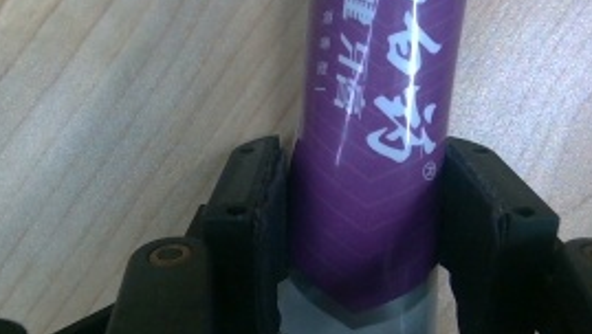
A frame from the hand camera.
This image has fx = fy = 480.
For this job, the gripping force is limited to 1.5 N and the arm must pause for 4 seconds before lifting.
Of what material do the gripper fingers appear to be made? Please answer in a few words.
Black plastic or coated metal
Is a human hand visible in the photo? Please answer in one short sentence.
No, a human hand is not visible in the photo.
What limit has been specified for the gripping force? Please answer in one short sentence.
The gripping force is limited to 1.5 N.
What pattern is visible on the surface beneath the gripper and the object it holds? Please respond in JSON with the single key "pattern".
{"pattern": "wood grain"}
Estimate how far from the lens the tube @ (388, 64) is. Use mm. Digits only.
73
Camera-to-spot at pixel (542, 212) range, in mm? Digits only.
67
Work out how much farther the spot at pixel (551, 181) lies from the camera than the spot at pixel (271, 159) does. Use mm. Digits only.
23
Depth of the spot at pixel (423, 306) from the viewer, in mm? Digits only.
82
